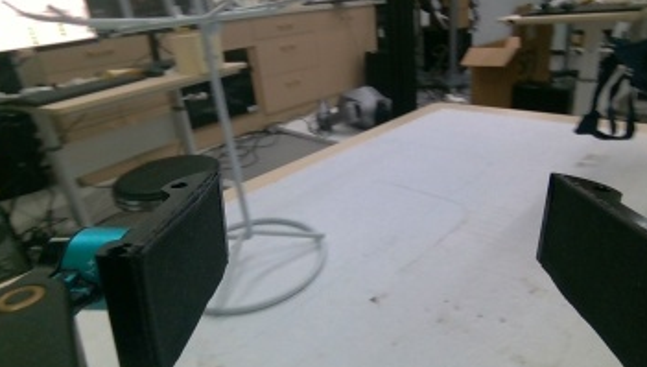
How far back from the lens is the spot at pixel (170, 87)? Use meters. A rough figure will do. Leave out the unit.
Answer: 1.48
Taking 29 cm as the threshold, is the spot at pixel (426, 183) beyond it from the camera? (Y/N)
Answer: Y
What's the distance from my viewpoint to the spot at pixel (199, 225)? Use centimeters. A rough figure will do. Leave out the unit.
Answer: 9
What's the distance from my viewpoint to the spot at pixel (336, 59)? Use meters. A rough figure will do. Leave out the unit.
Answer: 3.36
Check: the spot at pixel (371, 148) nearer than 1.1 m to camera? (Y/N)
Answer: Y
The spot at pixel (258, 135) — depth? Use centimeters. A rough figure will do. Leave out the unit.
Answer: 293
